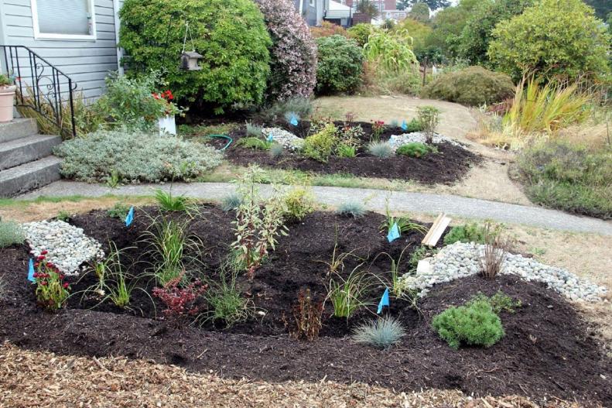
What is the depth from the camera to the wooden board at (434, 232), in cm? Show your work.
Edge pixels: (446, 214), (426, 246)
Physical span parallel to the image plane: about 30.6 cm
Span in the image = sqrt((446 - 426)^2 + (246 - 214)^2) = 38 px
Focal length: about 560 px
Depth = focal length * physical span / span in the image = 560 * 30.6 / 38 = 450.9 cm
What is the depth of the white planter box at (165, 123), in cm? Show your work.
Edge pixels: (168, 114), (168, 134)
Physical span parallel to the image plane: about 27.7 cm
Span in the image = 134 - 114 = 20 px
Depth = focal length * physical span / span in the image = 560 * 27.7 / 20 = 775.6 cm
